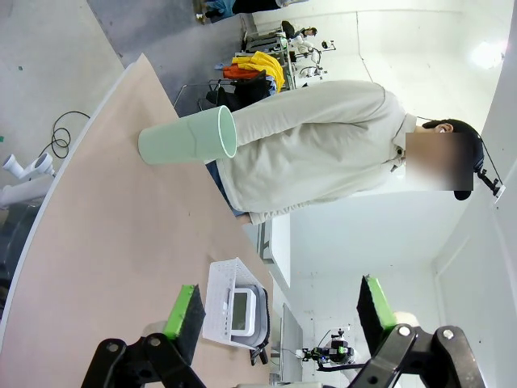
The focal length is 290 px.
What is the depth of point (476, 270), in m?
2.280
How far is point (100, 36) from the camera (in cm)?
132.7
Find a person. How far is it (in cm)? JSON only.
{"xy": [315, 149], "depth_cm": 86.8}
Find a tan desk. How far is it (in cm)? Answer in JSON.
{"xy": [98, 243], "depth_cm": 36.7}
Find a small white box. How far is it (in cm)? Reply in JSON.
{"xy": [241, 309], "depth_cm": 78.0}
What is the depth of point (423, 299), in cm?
321.1
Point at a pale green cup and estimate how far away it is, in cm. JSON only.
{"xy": [190, 140], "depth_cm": 44.6}
